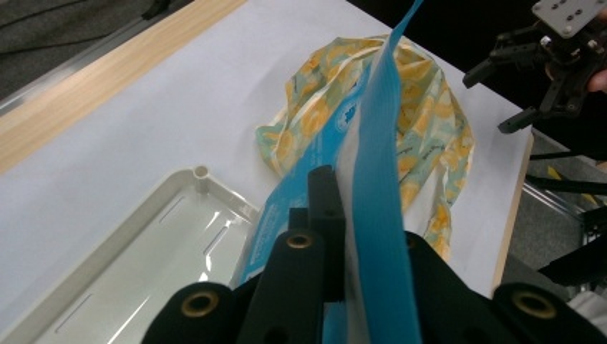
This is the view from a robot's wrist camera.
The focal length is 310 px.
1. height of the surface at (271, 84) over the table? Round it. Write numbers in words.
Zero centimetres.
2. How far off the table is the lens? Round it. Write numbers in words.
Thirty-three centimetres.
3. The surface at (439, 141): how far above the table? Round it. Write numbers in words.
Eight centimetres.
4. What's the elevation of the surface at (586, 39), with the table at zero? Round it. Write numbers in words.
Nineteen centimetres.
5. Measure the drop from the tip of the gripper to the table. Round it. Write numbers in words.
Twenty-three centimetres.
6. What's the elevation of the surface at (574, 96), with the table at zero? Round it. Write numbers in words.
Fifteen centimetres.
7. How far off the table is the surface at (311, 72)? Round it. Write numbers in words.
Six centimetres.
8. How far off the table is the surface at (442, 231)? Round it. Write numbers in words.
Two centimetres.
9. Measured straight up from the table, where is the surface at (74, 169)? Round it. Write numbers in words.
Zero centimetres.
